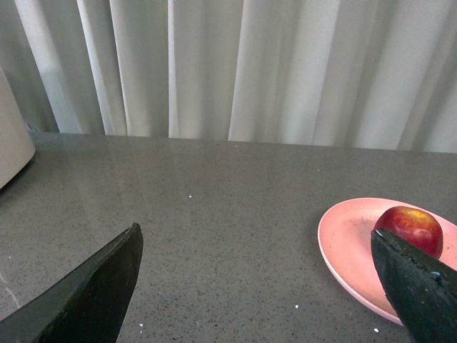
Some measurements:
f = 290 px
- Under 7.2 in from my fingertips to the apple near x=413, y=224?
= No
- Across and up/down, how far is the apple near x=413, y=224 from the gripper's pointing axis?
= Right: 8.8 in, then down: 6.4 in
